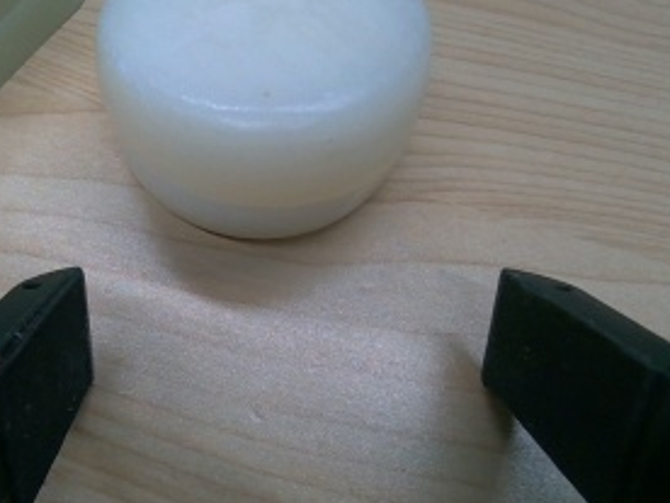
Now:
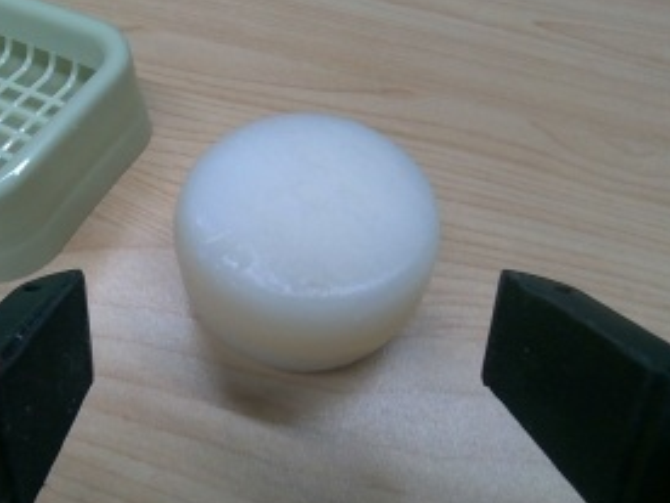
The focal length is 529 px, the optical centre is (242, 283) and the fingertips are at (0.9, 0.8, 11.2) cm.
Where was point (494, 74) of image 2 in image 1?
out of view
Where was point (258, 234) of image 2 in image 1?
[196, 44]
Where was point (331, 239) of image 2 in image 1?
[290, 44]
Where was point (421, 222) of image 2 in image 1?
[407, 25]
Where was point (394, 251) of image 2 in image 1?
[373, 57]
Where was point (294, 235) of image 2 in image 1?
[242, 43]
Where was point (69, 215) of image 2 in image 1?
out of view
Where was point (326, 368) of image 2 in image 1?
[293, 234]
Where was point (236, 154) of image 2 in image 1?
out of view
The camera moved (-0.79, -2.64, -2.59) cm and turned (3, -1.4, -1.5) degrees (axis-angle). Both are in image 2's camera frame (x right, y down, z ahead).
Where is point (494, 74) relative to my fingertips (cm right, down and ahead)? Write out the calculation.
In image 1: out of view, so can't triangulate
Estimated depth ≈ 20.4 cm
Right of the camera = (x − centre x) × depth / focal length = (494 − 242) × 20.4 / 529 = 9.7 cm
Down from the camera = (y − centre y) × depth / focal length = (74 − 283) × 20.4 / 529 = -8.1 cm
Offset = (right, down, depth) − fingertips = (9.7, -8.1, 20.4) − (0.9, 0.8, 11.2) = (8.8, -8.9, 9.2) cm
If I closed now, would that point be between the fingertips? no
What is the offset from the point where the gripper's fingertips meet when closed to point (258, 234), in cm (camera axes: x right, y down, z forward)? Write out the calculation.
In image 1: (196, 44)
Lens distortion: small
With the camera's turn undone = (196, 44) rotated by (-3, 1.4, 1.5) degrees = (216, 76)
Parallax in y = 76 − 234 = -158 px
Pixels from centre = 76 − 283 = -207 px
Depth = (focal length × move down − pixels from centre × move ahead) / parallax = (529 × (-2.64) − (-207) × (-2.59)) / (-158) = (-1396.56 − 536.13) / (-158) = -1932.69 / (-158) = 12.2 cm
Right of the camera = (x − centre x) × depth / focal length = (258 − 242) × 12.2 / 529 = 0.4 cm
Down from the camera = (y − centre y) × depth / focal length = (234 − 283) × 12.2 / 529 = -1.1 cm
Offset = (right, down, depth) − fingertips = (0.4, -1.1, 12.2) − (0.9, 0.8, 11.2) = (-0.5, -1.9, 1.0) cm
If I closed now, would that point be between the fingertips? no
